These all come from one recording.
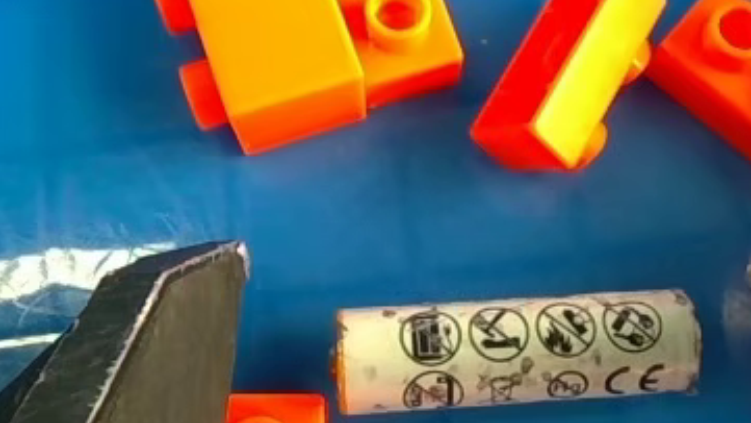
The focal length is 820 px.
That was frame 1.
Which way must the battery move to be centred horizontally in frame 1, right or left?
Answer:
left
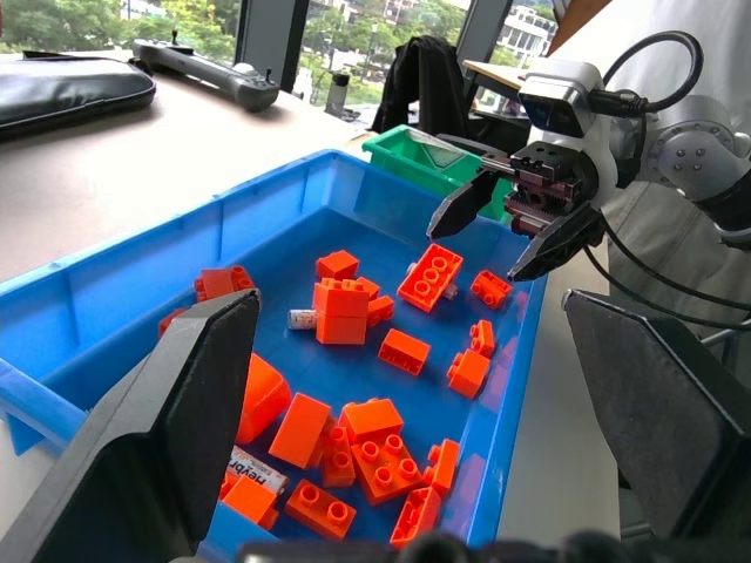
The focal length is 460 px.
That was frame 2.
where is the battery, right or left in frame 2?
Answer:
left
